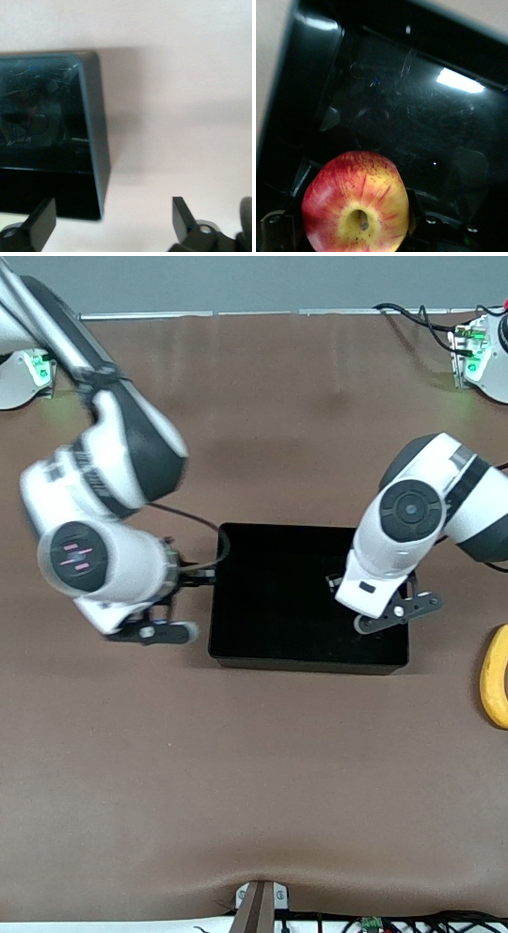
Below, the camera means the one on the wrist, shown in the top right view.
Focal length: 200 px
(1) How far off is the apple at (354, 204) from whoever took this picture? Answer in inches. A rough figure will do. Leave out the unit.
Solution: 5
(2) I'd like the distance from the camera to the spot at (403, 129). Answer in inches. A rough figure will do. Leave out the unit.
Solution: 9
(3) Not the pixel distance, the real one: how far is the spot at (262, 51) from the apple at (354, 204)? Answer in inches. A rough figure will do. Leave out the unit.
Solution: 8
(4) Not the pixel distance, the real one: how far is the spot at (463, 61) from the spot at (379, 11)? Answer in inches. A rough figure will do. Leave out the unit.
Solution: 4
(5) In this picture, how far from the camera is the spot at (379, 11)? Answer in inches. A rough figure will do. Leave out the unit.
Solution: 6
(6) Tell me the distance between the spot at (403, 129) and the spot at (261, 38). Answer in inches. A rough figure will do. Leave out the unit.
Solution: 7
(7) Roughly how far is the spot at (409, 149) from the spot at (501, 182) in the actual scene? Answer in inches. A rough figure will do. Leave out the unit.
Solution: 5
